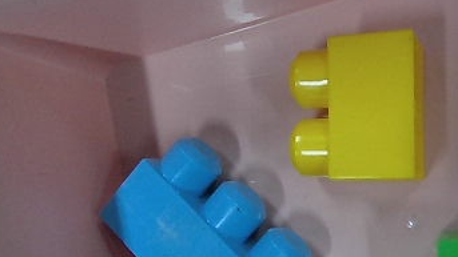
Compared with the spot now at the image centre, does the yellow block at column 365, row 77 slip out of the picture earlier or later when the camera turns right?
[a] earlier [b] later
[b] later
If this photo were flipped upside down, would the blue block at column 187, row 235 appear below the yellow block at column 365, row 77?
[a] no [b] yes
[a] no
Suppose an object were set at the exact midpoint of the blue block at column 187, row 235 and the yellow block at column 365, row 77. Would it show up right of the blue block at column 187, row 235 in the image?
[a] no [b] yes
[b] yes
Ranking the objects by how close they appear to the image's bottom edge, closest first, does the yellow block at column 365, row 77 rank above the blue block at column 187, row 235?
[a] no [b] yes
[a] no
